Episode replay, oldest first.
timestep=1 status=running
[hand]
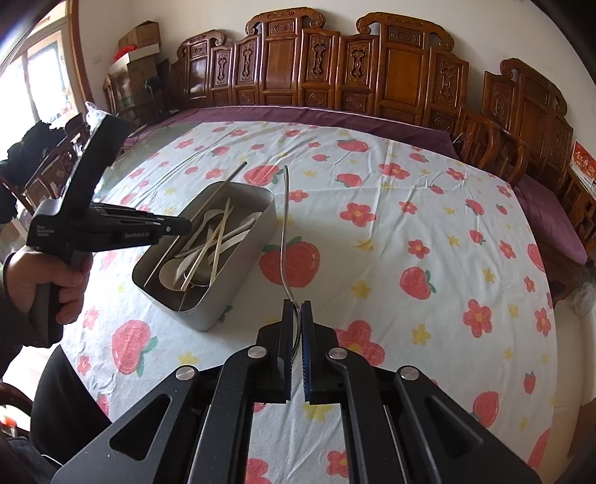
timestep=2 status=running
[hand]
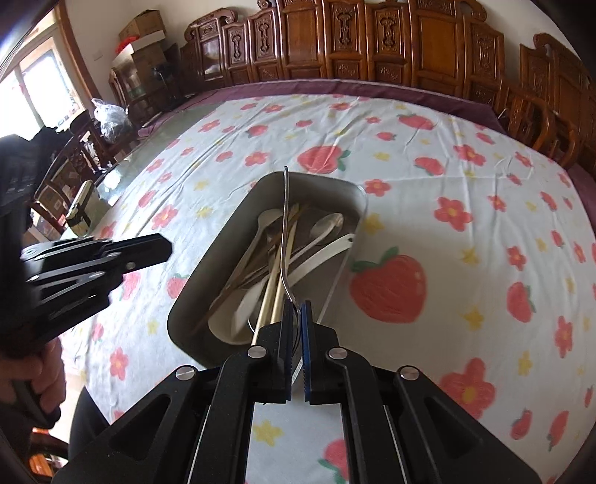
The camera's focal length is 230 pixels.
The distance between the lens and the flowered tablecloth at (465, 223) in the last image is 23.1 centimeters.
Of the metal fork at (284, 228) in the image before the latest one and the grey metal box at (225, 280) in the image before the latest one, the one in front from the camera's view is the grey metal box.
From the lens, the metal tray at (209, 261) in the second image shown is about 20.6 centimeters away.
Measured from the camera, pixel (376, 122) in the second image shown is 38.7 centimeters away.
